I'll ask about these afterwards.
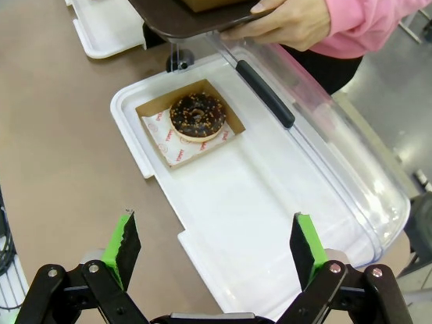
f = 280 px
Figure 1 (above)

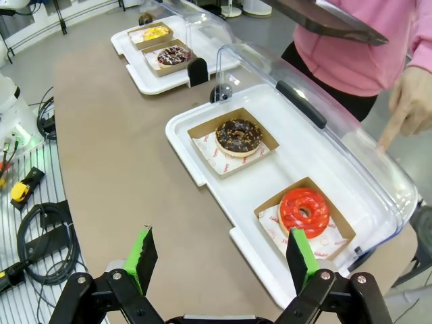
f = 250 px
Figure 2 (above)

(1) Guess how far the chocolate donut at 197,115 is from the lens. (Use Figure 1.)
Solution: 47.6 cm.
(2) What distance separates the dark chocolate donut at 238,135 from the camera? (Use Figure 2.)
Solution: 49.6 cm.
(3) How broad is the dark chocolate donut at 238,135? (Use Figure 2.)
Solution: 9.2 cm.
